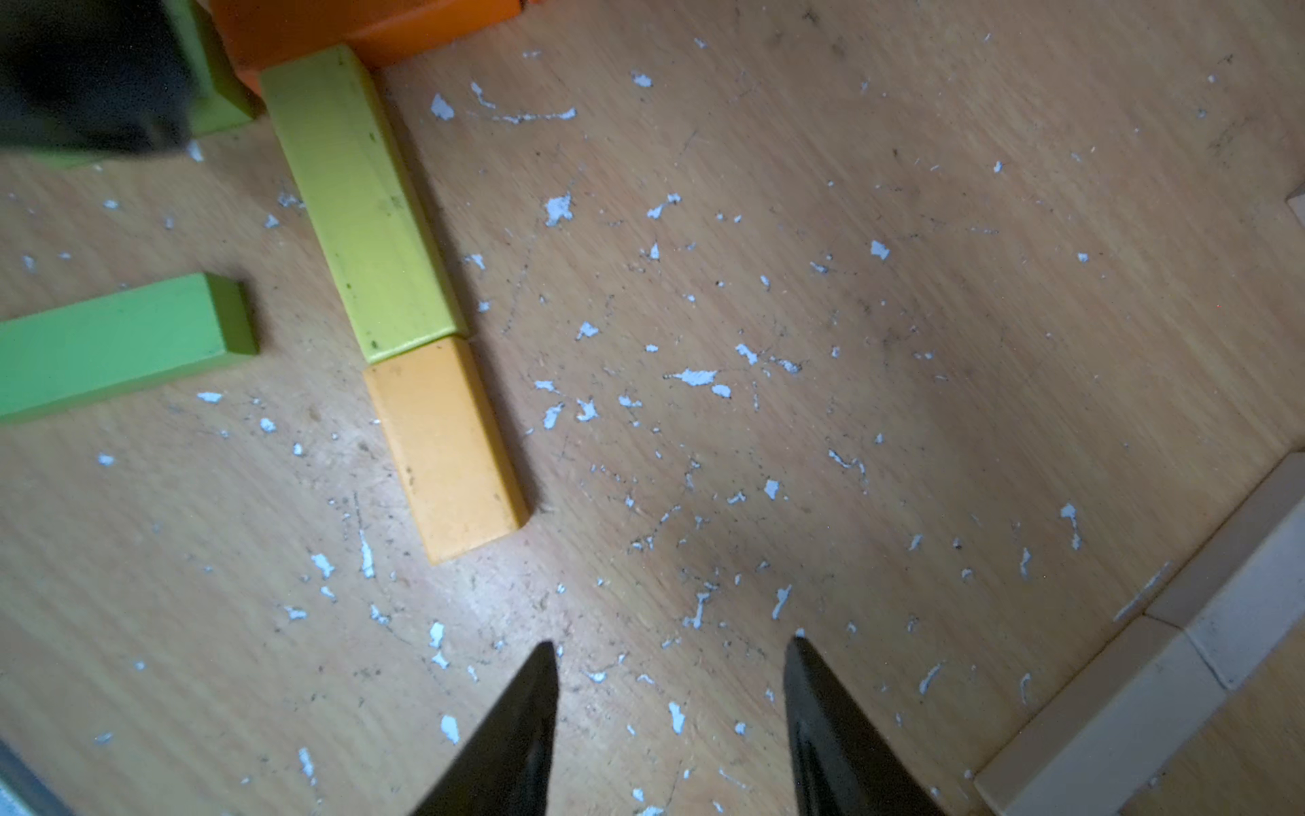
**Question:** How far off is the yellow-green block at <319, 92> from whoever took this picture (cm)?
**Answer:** 14.1 centimeters.

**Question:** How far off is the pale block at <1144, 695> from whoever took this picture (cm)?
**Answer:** 15.9 centimeters.

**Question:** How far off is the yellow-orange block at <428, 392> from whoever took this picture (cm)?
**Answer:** 13.9 centimeters.

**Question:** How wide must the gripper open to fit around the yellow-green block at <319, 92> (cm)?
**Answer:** 3.1 centimeters.

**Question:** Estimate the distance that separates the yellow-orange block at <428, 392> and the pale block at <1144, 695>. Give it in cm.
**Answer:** 26.0 centimeters.

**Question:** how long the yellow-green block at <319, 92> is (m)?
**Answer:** 0.090 meters.

